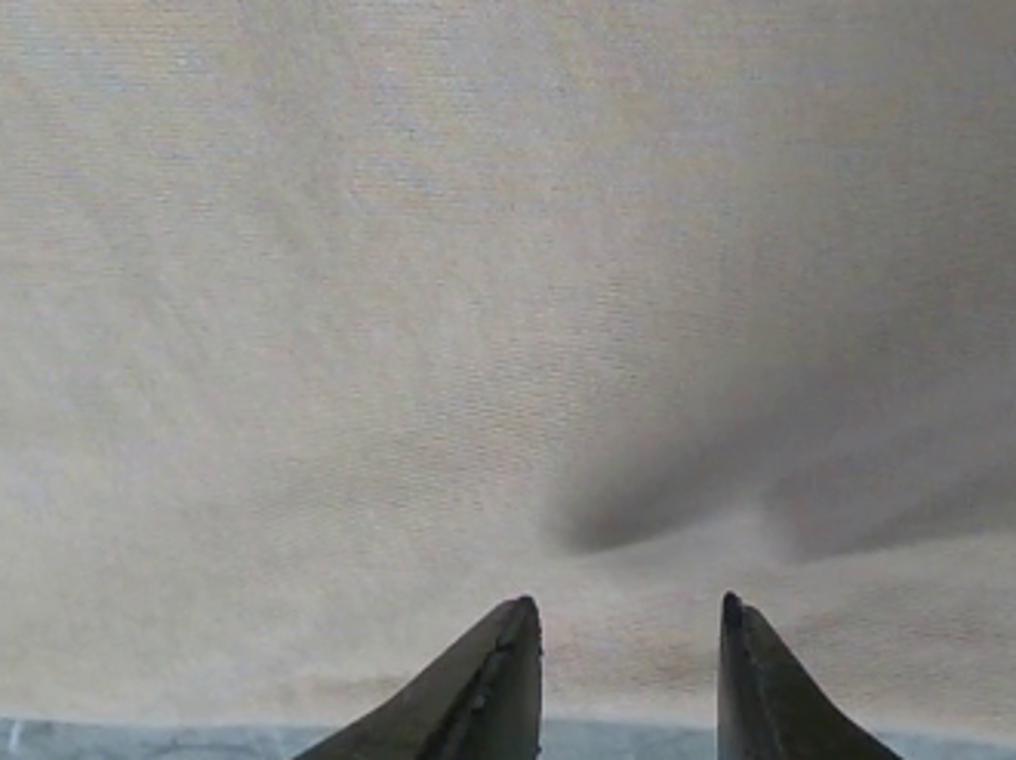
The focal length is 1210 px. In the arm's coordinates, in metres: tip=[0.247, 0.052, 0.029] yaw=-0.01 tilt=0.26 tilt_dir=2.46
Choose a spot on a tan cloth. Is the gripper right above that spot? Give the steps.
Tan cloth: at (586, 149)
Spot straight below the gripper: (659, 524)
Offset right in the image ≈ -0.008 m
Offset up in the image ≈ 0.054 m
Image right, in the arm's axes = (cos(yaw), sin(yaw)) = (cos(-0.01), sin(-0.01)) = (1.000, -0.010)
Image up, in the arm's axes = (-sin(yaw), cos(yaw)) = (0.010, 1.000)
Move = offset right · image right + offset up · image up = -0.008 · (1.000, -0.010) + 0.054 · (0.010, 1.000) = (-0.007, 0.054) m
New position = tip + move = (0.247, 0.052) + (-0.007, 0.054) = (0.240, 0.106) m
Length of the move = √((-0.007)² + 0.054²) = 0.054 m
Lined up (within 0.02 m)? 0.054 ≥ 0.02, so no
